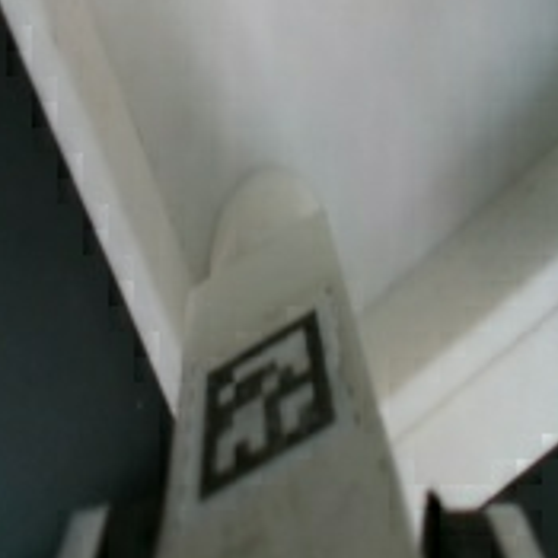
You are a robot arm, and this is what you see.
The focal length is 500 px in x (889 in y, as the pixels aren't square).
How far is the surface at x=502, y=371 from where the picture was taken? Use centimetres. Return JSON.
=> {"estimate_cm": 12.2}
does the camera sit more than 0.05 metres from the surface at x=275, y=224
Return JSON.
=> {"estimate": true}
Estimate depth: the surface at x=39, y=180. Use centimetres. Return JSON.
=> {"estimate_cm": 13.1}
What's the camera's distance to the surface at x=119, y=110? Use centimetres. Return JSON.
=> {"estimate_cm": 12.2}
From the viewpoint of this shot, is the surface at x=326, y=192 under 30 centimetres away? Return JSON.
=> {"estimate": true}
